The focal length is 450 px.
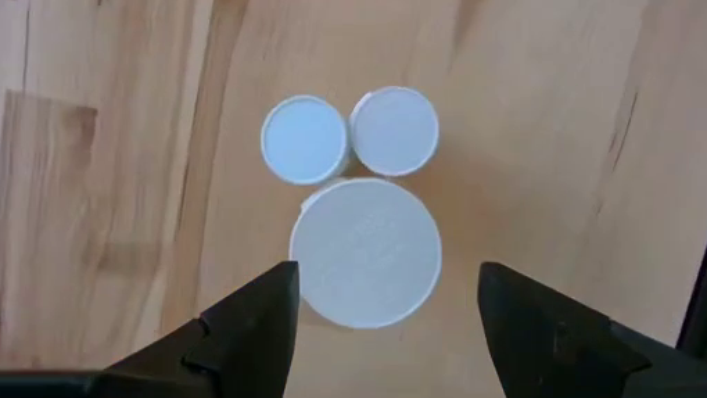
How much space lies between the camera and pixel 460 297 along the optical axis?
0.207 metres

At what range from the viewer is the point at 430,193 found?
202 millimetres

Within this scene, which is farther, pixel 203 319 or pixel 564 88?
pixel 564 88

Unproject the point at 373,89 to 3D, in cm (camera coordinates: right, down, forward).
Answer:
(0.9, -4.8, 19.9)

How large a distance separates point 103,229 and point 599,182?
0.232 meters

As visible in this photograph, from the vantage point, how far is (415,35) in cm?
19.5

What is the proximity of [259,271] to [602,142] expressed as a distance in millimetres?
165

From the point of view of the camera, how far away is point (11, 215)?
0.219 metres

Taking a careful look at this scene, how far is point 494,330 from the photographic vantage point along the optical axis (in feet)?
0.314

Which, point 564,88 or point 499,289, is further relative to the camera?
point 564,88

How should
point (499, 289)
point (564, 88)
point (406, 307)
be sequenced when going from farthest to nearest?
point (564, 88) > point (406, 307) > point (499, 289)

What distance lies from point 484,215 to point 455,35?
8.0 cm

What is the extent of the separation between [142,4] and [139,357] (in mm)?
189

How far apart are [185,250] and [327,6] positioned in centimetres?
13.0

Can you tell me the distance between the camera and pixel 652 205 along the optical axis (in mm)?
196

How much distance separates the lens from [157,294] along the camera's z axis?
0.715 feet

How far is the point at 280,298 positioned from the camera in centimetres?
8.5

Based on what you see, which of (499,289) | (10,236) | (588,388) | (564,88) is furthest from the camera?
(10,236)

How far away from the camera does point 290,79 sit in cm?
20.1

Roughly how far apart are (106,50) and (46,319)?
0.446ft

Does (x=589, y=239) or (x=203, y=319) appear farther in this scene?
(x=589, y=239)

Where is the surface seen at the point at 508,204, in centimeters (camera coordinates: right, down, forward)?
(6.9, 0.3, 20.1)

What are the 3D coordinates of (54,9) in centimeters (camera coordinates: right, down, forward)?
(-13.7, -8.7, 20.6)
